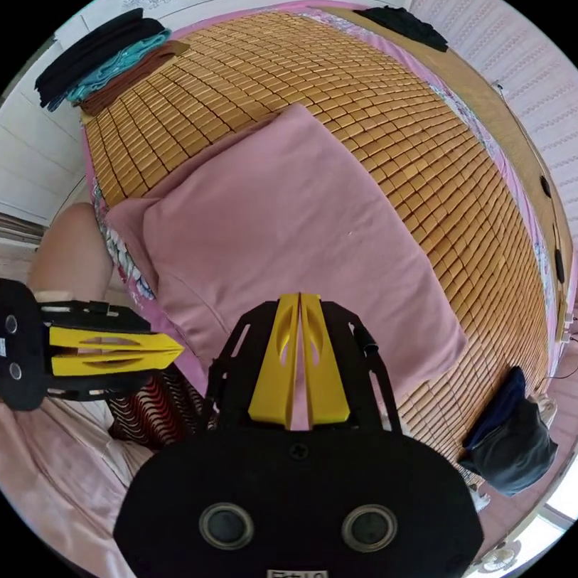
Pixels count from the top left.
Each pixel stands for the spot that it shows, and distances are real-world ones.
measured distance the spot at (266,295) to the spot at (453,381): 412 millimetres
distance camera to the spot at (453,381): 299 millimetres
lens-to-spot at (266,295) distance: 253 millimetres
